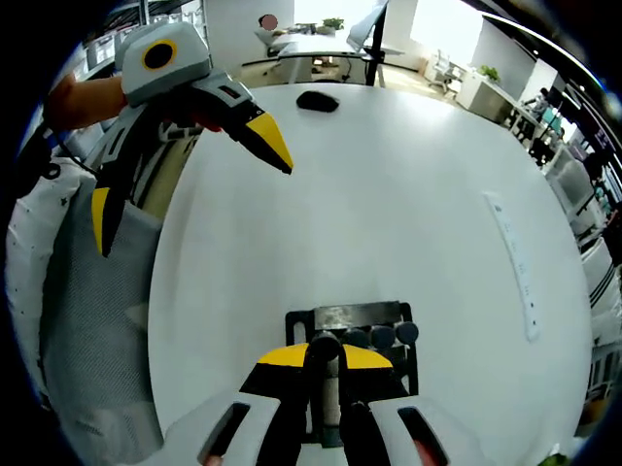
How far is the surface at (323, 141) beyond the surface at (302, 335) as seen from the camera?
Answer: 13.0 cm
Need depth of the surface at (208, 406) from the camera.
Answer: 4.5 cm
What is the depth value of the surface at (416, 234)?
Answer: 25.8 cm
